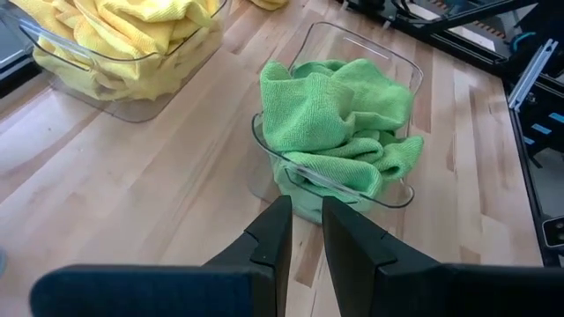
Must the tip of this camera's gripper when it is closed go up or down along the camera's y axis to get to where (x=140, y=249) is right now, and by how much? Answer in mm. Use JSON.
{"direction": "down", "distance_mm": 67}

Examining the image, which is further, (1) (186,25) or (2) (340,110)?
(1) (186,25)

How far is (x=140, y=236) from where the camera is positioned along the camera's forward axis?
0.28 metres

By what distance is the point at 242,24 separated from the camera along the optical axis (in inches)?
20.37

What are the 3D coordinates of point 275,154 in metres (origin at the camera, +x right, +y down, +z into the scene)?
(-0.008, -0.006, 0.260)

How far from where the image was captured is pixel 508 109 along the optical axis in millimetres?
608

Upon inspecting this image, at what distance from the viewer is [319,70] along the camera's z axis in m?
0.36

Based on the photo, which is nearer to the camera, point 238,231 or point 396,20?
point 238,231

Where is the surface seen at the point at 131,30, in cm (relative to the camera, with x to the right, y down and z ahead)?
(-15.1, -13.0, 28.0)

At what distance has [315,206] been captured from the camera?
333 millimetres

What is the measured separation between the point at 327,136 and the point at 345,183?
4.9cm

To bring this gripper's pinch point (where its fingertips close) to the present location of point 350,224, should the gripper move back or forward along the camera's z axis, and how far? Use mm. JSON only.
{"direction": "back", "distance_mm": 31}

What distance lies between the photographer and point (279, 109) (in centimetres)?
29.0

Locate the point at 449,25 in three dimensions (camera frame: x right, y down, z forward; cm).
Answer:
(37.0, -30.4, 63.0)

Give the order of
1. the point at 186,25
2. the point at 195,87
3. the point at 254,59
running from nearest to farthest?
the point at 186,25, the point at 195,87, the point at 254,59

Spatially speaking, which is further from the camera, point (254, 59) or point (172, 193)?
point (254, 59)

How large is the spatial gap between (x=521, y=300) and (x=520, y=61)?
81.2 centimetres

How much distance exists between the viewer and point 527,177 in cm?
49.6

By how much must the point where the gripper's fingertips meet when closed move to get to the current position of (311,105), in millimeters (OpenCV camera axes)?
(16, -73, 164)

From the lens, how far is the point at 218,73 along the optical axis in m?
0.43

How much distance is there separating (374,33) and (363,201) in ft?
1.62

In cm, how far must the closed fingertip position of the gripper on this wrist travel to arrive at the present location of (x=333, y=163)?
16.1

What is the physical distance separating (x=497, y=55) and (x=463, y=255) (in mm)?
563

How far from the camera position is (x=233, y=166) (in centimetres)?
35.3

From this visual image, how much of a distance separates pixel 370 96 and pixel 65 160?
349 mm

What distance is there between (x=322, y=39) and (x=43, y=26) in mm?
436

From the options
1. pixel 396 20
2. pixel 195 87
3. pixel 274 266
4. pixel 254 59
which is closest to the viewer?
pixel 274 266
